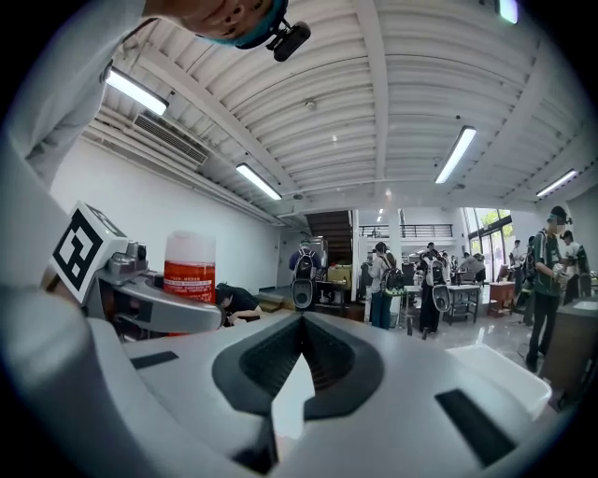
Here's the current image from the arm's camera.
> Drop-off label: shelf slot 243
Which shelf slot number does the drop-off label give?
The label gives shelf slot 243.
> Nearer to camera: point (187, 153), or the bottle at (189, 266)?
the bottle at (189, 266)
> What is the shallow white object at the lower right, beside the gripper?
A white tray or bin
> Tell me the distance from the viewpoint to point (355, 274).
approx. 3.44 meters
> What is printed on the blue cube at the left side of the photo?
The cube at the left is white, not blue, and it has a black-and-white square marker on it.
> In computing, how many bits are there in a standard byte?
Eight bits
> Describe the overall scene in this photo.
A fisheye view looks past a grey gripper into a large, bright indoor space with white walls and a ribbed white ceiling lit by long lights. Several people, some wearing backpacks, stand around tables in the background. Part of a person's face is visible close to the camera at the top.
